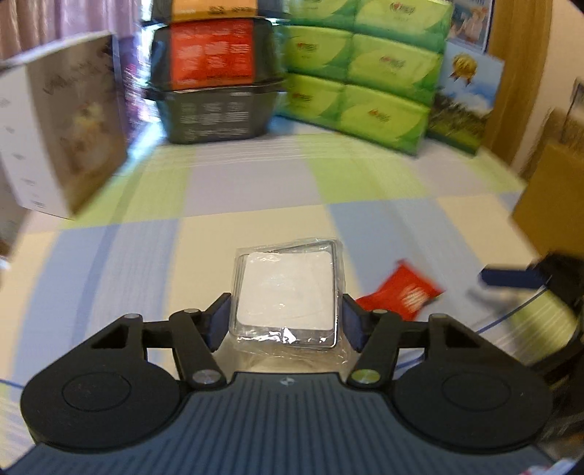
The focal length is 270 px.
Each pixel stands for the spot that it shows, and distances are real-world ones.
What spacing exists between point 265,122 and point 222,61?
11.6cm

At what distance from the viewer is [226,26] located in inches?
10.10

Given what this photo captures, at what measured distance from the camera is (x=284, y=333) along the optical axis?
0.117 metres

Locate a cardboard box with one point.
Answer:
[547, 204]

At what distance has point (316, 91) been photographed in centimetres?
38.5

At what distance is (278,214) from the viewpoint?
25.9 centimetres

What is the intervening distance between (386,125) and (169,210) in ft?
1.036

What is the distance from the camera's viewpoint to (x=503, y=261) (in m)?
0.233

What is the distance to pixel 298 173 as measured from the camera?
316 mm

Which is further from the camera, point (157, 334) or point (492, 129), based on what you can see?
point (492, 129)

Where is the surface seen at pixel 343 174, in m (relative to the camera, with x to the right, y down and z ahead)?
(0.068, -0.071, 0.321)

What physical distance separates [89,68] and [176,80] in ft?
0.372

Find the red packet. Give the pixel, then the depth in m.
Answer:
(399, 292), 0.177 m

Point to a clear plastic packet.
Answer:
(288, 289)

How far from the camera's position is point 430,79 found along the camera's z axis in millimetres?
290

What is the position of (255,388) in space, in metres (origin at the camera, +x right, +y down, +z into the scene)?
(-0.007, 0.036, 0.056)

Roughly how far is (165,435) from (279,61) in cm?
40.5

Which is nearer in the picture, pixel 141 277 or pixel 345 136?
pixel 141 277

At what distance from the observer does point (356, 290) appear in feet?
0.664

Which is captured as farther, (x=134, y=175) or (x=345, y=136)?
(x=345, y=136)
